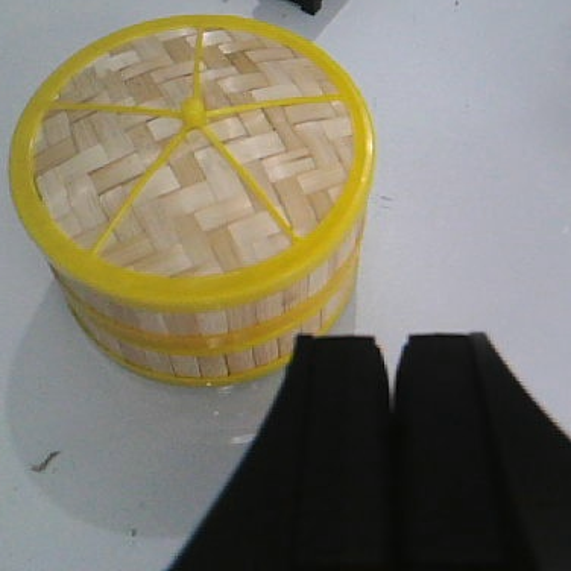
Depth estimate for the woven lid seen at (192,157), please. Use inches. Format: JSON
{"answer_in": 17.3}

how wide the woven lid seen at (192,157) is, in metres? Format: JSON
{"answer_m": 0.214}

